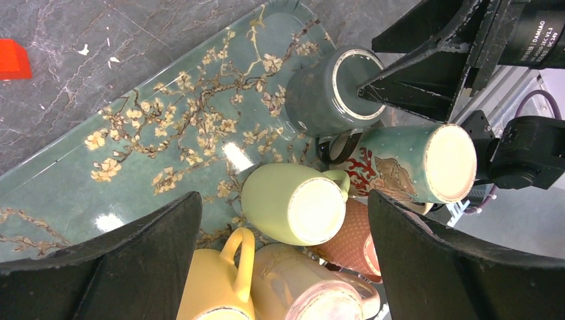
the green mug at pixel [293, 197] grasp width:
0.069 m.
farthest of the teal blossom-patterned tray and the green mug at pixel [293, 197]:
The teal blossom-patterned tray.
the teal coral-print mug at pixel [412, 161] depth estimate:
0.259 m.
